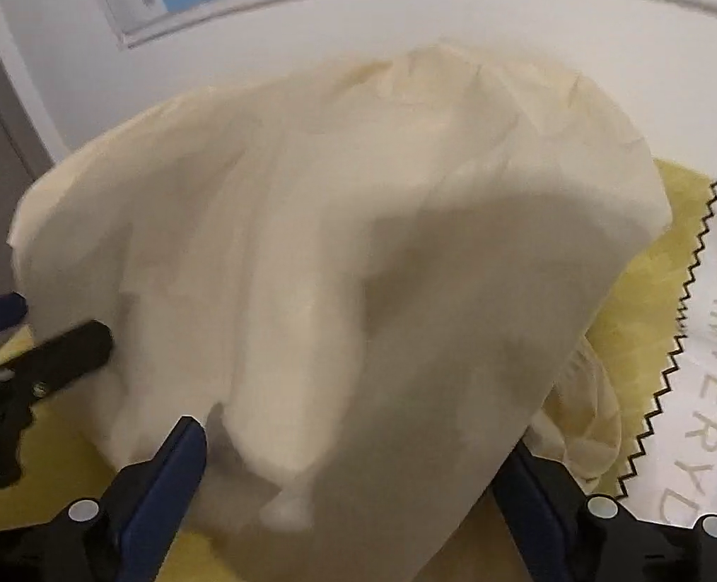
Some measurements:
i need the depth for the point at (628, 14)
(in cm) 13.4 centimeters
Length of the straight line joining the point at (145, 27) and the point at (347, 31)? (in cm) 25.8 centimeters
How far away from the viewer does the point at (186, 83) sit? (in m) 0.376 meters
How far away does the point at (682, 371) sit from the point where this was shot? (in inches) 5.1 inches
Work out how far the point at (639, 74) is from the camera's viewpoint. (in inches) 5.9 inches
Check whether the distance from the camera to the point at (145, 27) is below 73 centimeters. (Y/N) Y
